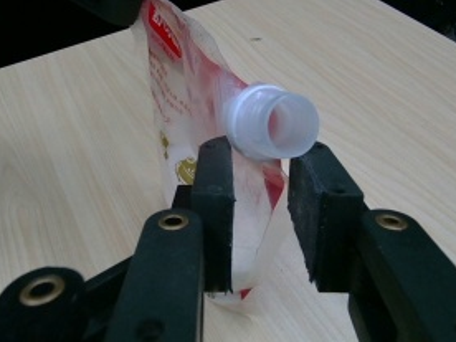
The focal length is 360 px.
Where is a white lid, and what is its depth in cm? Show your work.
Pixel: (271, 119)
Edge pixels: (225, 122), (318, 122)
Span in pixels = 318 - 225 = 93 px
Real span ≈ 2.1 cm
Depth = focal length * real span / span in pixels = 360 * 2.1 / 93 = 8.1 cm
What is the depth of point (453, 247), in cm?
27.6
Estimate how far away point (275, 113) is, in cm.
7.6
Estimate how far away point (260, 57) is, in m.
0.43
